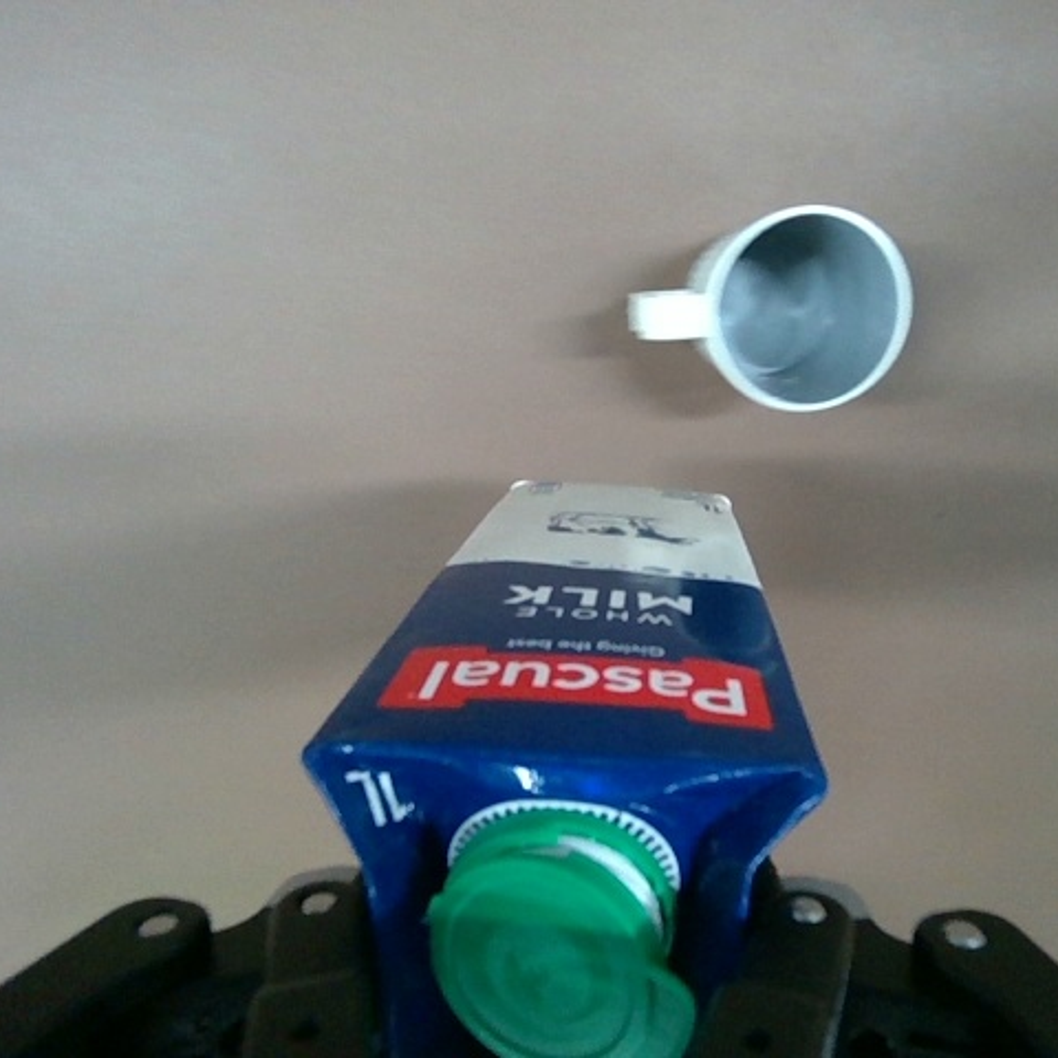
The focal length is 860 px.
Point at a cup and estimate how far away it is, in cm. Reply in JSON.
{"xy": [796, 307], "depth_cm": 44.2}
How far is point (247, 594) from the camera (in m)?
0.465
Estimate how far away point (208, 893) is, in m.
0.519
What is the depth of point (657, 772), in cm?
10.6
